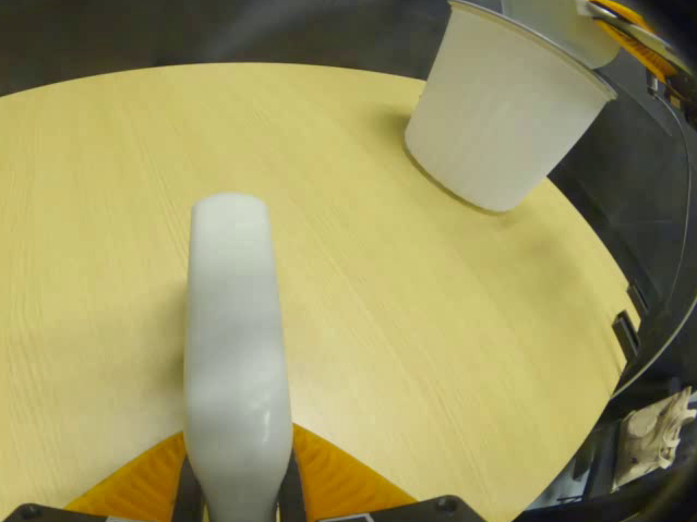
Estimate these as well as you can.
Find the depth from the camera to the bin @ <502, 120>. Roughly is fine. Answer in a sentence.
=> The bin @ <502, 120> sits about 35 centimeters away.
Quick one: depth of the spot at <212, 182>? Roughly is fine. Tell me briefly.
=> Depth: 31 centimeters.
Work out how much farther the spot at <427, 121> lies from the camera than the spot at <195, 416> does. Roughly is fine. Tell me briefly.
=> Looks like 33 centimeters.
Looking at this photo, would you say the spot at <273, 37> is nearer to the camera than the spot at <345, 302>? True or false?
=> false
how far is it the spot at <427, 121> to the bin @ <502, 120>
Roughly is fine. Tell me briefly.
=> 11 centimeters or so.
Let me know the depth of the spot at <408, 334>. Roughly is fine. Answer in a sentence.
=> The depth is 29 centimeters.
